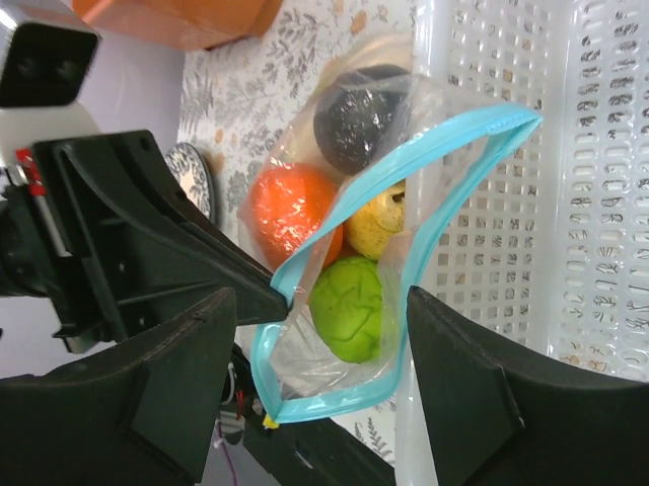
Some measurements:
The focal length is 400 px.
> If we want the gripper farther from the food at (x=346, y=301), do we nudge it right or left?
left
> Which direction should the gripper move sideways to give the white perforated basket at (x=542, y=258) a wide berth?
left
